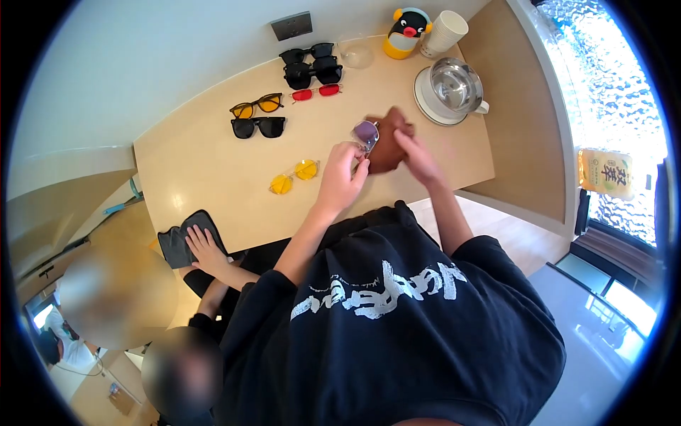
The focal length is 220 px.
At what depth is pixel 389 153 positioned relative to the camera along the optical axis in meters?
0.36

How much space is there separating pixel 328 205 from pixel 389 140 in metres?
0.15

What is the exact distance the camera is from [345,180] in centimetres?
35.5

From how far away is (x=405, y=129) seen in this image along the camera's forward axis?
1.075 feet

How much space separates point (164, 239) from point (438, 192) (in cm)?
78.8

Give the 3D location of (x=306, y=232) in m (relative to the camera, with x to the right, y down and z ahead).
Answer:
(-0.057, 0.036, 0.375)

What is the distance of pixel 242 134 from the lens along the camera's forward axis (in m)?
0.52

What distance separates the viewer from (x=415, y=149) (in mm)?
336

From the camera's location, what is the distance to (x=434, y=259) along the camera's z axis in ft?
0.87

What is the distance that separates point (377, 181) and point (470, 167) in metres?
0.28

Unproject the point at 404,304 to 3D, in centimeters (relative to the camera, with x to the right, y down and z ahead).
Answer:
(6.7, 9.5, 20.3)

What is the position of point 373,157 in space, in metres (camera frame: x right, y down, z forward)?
(0.061, -0.096, 0.375)

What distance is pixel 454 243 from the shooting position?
348 millimetres

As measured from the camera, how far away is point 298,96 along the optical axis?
19.27 inches

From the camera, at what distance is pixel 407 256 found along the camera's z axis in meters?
0.28

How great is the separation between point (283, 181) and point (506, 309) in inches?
20.93

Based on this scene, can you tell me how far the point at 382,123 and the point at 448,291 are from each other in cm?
27.0
